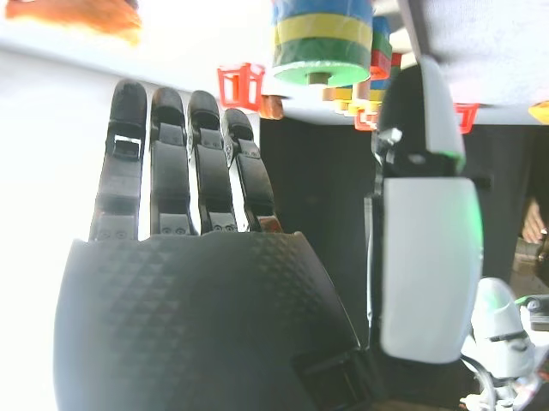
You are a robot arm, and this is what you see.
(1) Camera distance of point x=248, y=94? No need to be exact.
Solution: 0.26 m
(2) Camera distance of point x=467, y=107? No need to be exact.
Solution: 0.35 m
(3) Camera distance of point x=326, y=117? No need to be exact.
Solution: 0.52 m
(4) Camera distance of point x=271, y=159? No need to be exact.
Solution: 0.51 m
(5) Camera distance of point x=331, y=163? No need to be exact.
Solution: 0.63 m
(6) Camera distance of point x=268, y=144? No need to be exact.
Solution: 0.50 m
